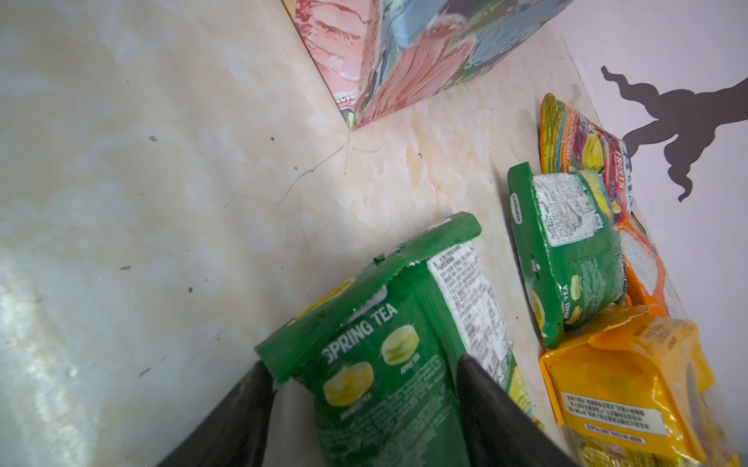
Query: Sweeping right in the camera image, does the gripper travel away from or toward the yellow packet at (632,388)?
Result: Toward.
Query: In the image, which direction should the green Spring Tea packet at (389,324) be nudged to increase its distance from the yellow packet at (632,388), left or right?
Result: Left.
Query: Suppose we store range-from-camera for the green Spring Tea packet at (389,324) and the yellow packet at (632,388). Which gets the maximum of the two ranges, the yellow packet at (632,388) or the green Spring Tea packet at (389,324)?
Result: The yellow packet.
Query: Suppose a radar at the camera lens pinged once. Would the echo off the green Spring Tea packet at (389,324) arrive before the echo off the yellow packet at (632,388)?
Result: Yes.
